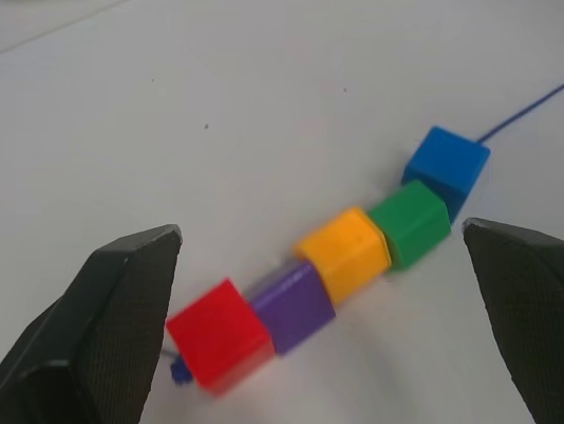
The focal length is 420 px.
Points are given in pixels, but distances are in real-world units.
d(point [110, 269], point [275, 293]) - 11.0 centimetres.
point [282, 220] vs point [271, 303] nearer camera - Point [271, 303].
more remote of point [275, 293] and point [110, 269] - Point [275, 293].
direct distance point [282, 220]–point [77, 283] - 16.7 centimetres.
point [364, 372] depth from viewpoint - 18.9 centimetres.
depth of point [220, 395] - 18.7 centimetres.
point [77, 283] depth value - 6.7 centimetres.
